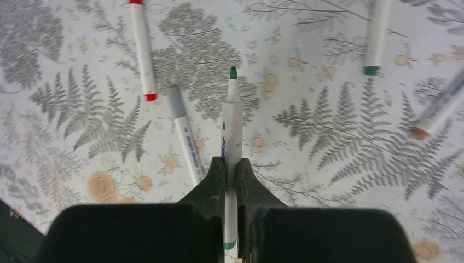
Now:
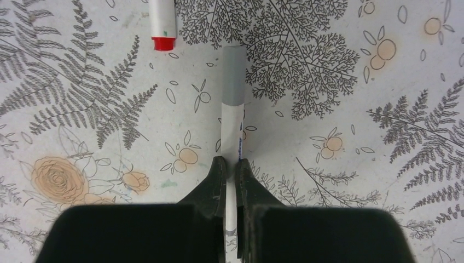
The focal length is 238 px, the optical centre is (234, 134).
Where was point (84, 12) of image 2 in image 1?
[114, 88]
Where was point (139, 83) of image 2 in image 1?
[142, 121]
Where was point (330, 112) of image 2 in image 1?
[250, 121]
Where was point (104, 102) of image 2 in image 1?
[125, 134]
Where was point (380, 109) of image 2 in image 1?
[280, 115]
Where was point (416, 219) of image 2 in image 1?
[336, 193]
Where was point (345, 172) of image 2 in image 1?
[272, 161]
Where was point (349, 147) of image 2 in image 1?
[269, 143]
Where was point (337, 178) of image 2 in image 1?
[268, 166]
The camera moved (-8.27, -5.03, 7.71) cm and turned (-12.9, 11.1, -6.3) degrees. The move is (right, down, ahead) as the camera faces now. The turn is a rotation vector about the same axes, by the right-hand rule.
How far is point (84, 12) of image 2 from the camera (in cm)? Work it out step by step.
Match in image 1: (114, 88)
Lens distortion: small
With the camera's turn undone = (114, 88) rotated by (12.9, -11.1, 6.3) degrees = (45, -1)
Shift in x = 45 - 84 = -39 px
Pixels from centre = 45 - 234 = -189 px
Depth = (focal length × move right - pixels from centre × move ahead) / shift = (238 × (-8.27) - (-189) × 7.71) / (-39) = (-1968.26 - (-1457.19)) / (-39) = -511.07 / (-39) = 13.1 cm
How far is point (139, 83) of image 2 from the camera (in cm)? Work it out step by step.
Match in image 1: (142, 121)
Lens distortion: small
With the camera's turn undone = (142, 121) rotated by (12.9, -11.1, 6.3) degrees = (83, 47)
Shift in x = 83 - 139 = -56 px
Pixels from centre = 83 - 234 = -151 px
Depth = (focal length × move right - pixels from centre × move ahead) / shift = (238 × (-8.27) - (-151) × 7.71) / (-56) = (-1968.26 - (-1164.21)) / (-56) = -804.05 / (-56) = 14.4 cm
